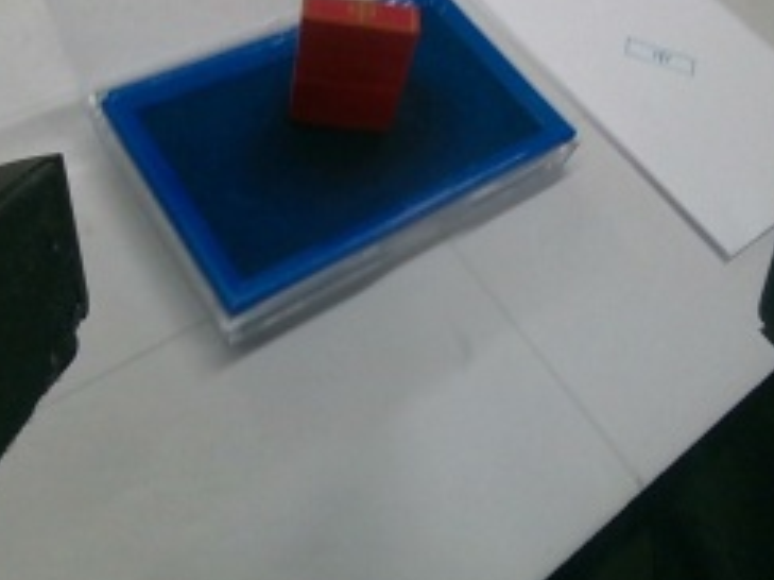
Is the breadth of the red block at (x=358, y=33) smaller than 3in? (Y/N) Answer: Y
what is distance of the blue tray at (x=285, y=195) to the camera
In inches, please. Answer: 8.0in from the camera.
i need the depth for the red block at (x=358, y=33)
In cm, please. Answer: I'd say 19.1cm.
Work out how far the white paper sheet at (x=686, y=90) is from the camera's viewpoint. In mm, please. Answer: Maybe 279mm.
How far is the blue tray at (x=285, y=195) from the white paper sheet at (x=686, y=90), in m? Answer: Around 0.177m, point to point.
